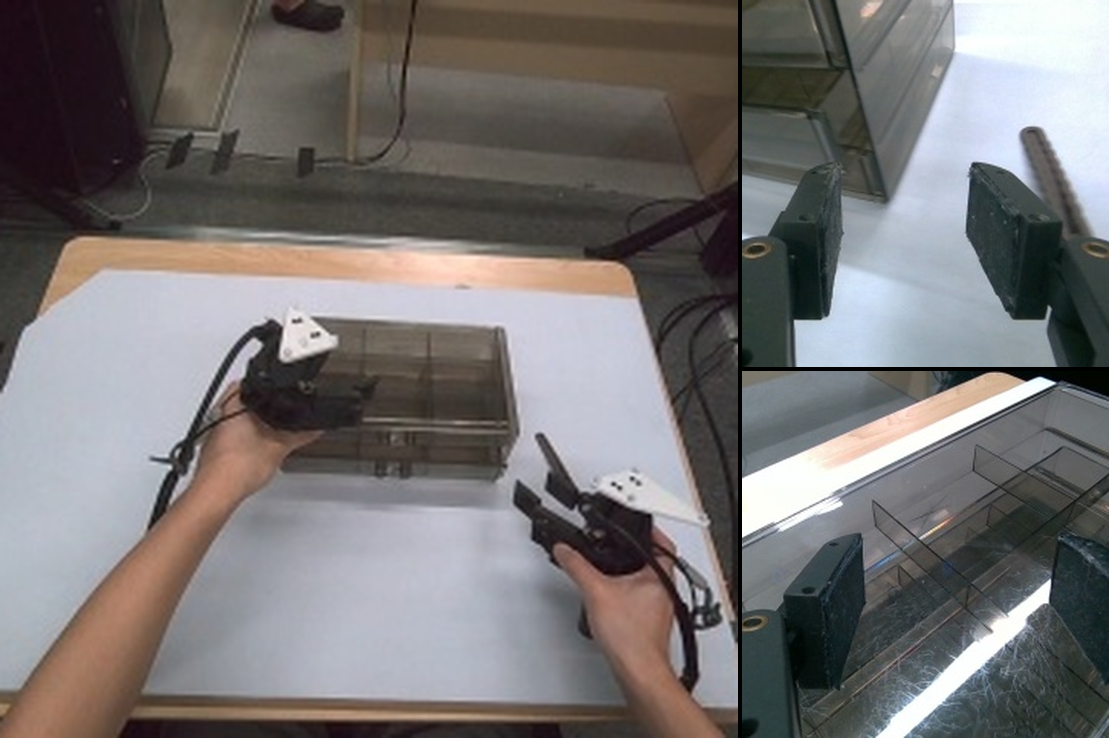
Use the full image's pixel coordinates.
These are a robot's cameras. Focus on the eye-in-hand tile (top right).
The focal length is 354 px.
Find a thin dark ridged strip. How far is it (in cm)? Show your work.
Position in the image: (1054, 180)
Edge pixels: (1041, 189), (1067, 177)
Span in the image = √((1067 - 1041)² + (189 - 177)²) = 29 px
Physical span ≈ 1.2 cm
Distance from the camera = focal length · physical span / span in the image = 354 · 1.2 / 29 = 14.6 cm
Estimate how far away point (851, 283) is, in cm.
14.3
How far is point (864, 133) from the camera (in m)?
0.130
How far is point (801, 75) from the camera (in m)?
0.111
